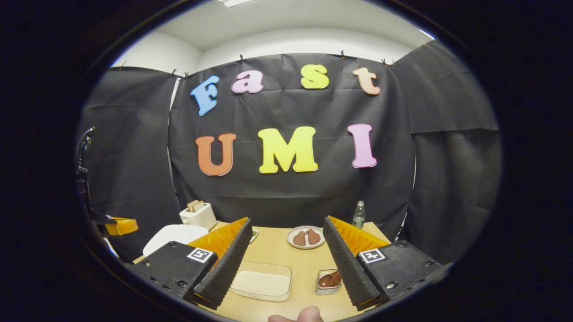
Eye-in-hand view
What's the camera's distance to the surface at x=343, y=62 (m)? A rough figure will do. Roughly 0.86 m.
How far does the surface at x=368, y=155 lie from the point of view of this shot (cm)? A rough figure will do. Roughly 83 cm.
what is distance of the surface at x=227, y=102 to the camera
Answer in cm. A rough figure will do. Roughly 88 cm.
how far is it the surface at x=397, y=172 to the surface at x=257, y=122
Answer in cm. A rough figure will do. Roughly 106 cm.
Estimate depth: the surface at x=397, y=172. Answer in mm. Roughly 797 mm.
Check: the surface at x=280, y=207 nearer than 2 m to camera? Yes.
